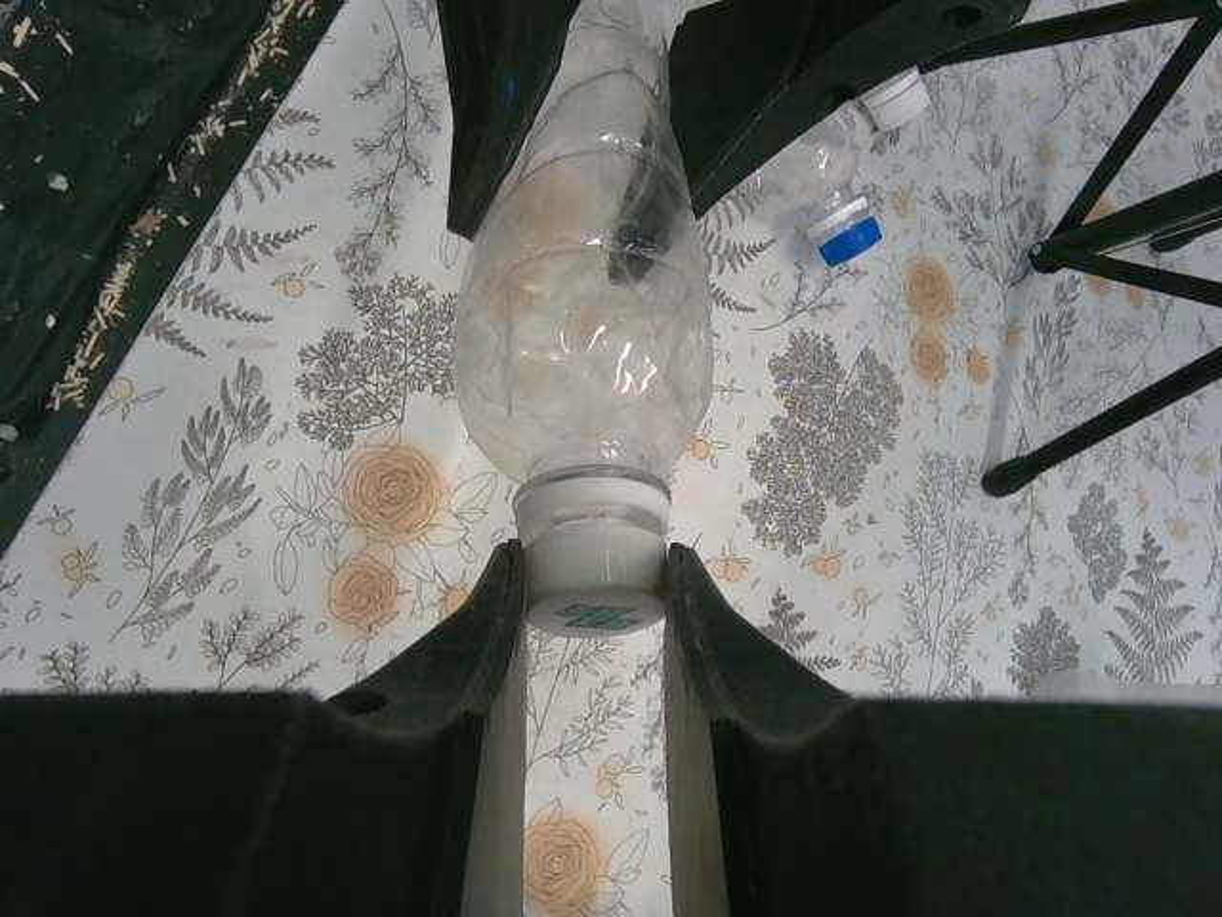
> Swiping on a touchscreen showing this image from the white cap at 592,524 straight over to the blue cap at 863,234, would the swipe go left or right? Format: JSON
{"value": "right"}
> In a re-render with exponential distance fog, which would show weaker contrast, the white cap at 592,524 or the blue cap at 863,234? Format: JSON
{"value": "the blue cap"}
> Spin the picture a full turn in its own plane. Which side of the blue cap at 863,234 is the bottle at 583,323 on then, right or left? Format: JSON
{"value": "left"}
> Suppose a person claims the bottle at 583,323 is closer to the lens than the blue cap at 863,234. Is that person right or wrong? Format: JSON
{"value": "right"}
